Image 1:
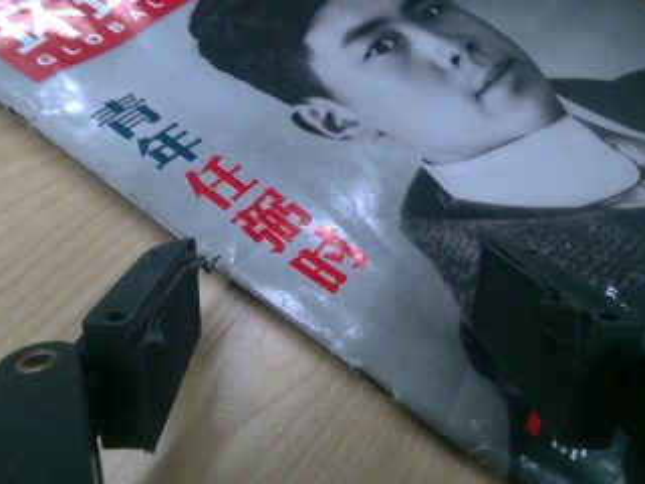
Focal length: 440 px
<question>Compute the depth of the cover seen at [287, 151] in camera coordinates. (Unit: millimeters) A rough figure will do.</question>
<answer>137 millimeters</answer>
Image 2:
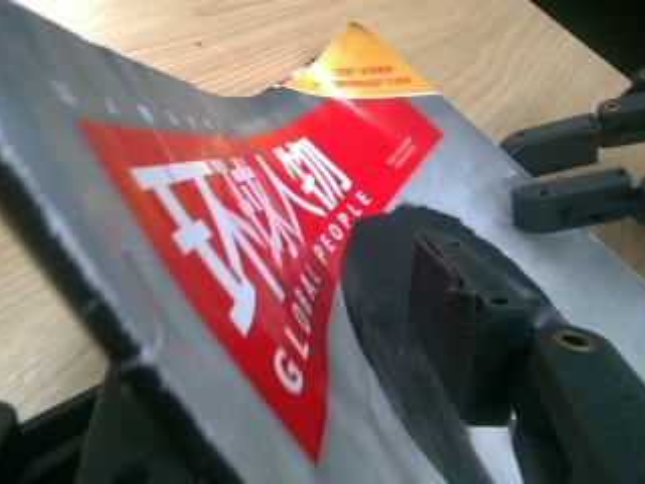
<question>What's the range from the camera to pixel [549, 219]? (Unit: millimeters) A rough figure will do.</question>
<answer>185 millimeters</answer>
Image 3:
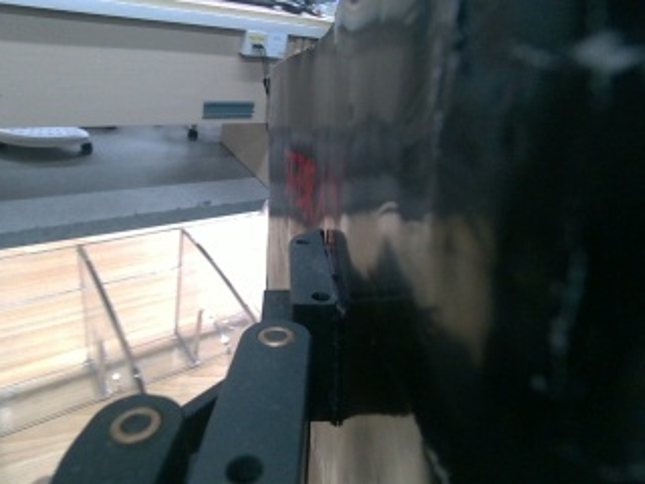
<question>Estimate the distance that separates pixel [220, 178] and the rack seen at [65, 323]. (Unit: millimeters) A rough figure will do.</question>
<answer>1616 millimeters</answer>
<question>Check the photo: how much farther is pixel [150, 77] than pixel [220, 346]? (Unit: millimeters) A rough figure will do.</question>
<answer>1035 millimeters</answer>
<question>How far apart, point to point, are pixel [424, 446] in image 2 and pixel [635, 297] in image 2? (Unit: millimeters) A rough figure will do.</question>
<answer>136 millimeters</answer>
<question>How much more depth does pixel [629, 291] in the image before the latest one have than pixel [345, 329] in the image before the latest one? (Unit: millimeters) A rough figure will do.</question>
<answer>68 millimeters</answer>
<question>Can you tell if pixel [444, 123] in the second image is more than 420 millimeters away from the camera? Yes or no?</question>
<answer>no</answer>
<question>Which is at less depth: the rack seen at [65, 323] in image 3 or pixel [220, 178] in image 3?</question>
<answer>the rack seen at [65, 323] in image 3</answer>
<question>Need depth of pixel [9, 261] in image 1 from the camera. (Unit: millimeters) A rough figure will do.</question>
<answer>112 millimeters</answer>
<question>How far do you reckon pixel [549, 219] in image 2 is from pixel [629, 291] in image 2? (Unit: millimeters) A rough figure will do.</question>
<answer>58 millimeters</answer>
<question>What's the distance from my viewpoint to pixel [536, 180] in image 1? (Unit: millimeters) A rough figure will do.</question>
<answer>141 millimeters</answer>
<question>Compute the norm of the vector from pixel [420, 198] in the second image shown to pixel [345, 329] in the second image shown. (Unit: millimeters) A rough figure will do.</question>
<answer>75 millimeters</answer>
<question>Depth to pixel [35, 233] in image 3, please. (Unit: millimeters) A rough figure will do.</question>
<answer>1368 millimeters</answer>
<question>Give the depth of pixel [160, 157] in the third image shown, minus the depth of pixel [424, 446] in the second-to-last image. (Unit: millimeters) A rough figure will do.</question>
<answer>1849 millimeters</answer>
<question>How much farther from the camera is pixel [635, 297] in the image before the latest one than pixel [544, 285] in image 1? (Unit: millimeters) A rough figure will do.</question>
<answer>127 millimeters</answer>
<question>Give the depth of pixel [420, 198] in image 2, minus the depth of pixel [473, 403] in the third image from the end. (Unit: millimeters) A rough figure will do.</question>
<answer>81 millimeters</answer>
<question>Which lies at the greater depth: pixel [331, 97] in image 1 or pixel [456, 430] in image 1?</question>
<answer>pixel [331, 97] in image 1</answer>
